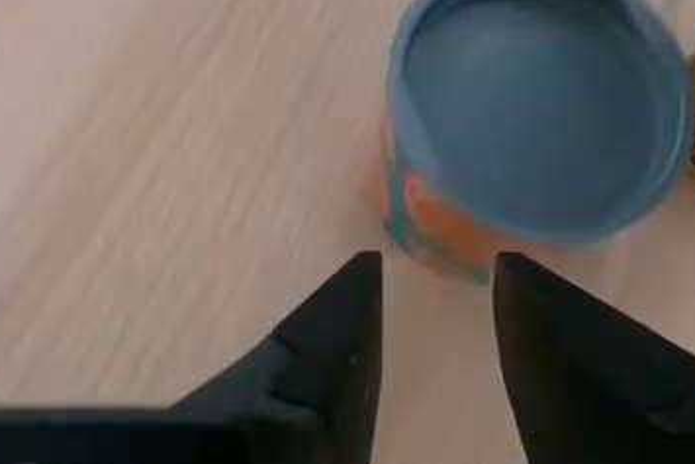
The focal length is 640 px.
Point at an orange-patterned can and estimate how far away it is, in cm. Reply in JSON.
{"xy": [539, 120], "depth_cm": 13.2}
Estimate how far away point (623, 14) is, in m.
0.136
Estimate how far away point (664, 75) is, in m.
0.131
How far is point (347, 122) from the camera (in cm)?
18.1
